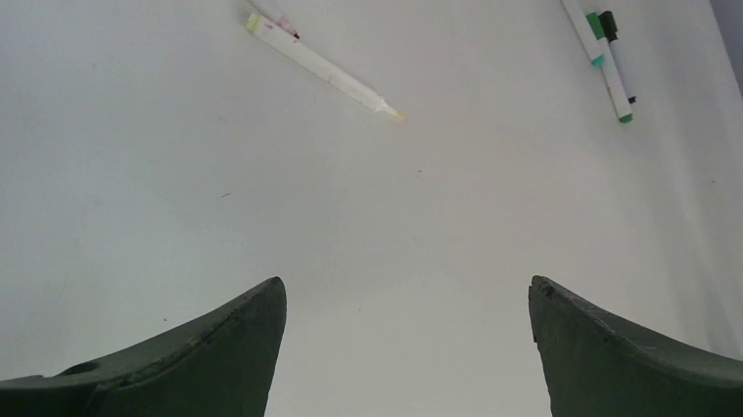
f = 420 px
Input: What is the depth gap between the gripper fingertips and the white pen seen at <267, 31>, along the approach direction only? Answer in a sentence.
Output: The remaining forward travel before the fingers are even with the white pen seen at <267, 31> is 179 mm.
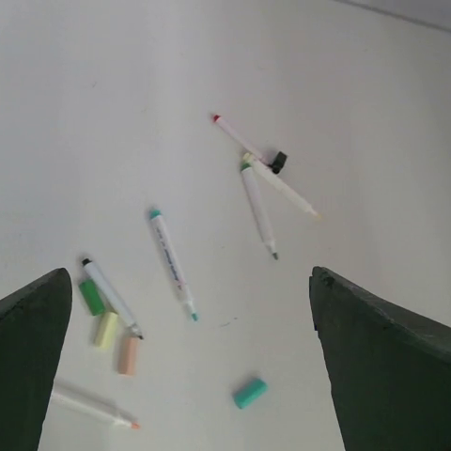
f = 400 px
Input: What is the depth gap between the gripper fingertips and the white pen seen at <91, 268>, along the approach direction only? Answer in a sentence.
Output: The remaining forward travel before the fingers are even with the white pen seen at <91, 268> is 117 mm.
